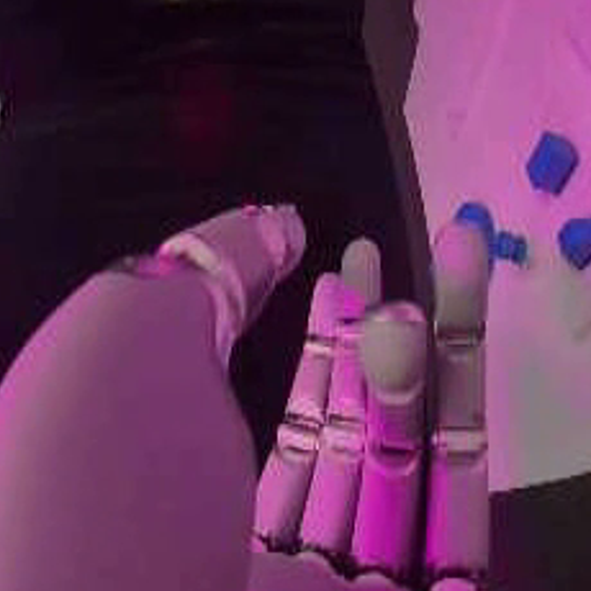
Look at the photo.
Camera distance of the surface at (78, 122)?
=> Around 110.4 cm
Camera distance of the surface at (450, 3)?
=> Around 27.3 cm
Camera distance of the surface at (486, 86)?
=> Around 23.2 cm
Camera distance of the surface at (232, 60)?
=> Around 116.0 cm
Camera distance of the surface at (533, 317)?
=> Around 18.9 cm
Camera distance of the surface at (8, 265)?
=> Around 87.0 cm
